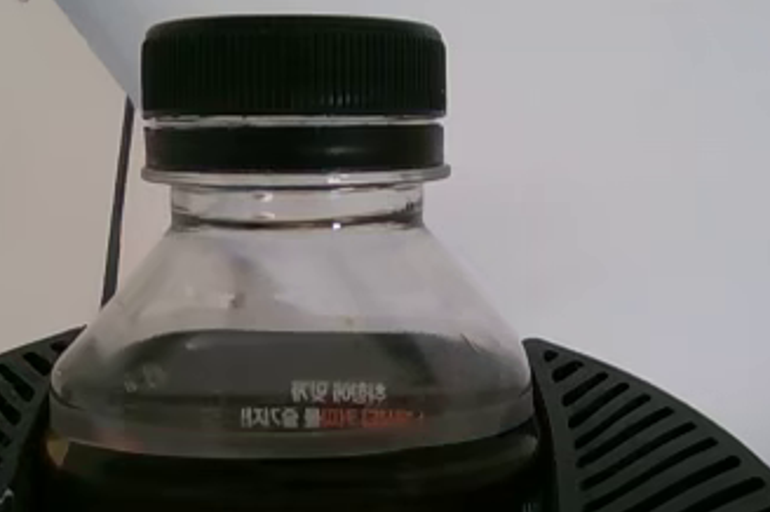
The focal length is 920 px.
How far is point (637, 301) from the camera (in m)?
0.95
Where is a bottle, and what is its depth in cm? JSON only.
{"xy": [289, 499], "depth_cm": 9.1}
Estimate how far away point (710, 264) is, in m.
0.88
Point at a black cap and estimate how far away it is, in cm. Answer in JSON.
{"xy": [336, 69], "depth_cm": 10.0}
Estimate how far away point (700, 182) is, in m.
0.76
